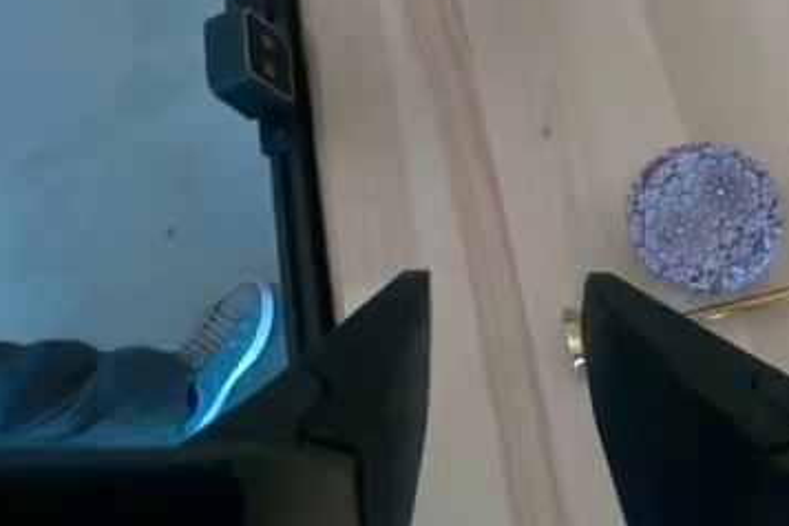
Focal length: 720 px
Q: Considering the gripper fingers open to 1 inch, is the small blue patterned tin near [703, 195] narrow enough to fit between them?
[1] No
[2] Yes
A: [1]
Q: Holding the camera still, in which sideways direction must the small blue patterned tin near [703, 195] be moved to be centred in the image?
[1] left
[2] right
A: [1]
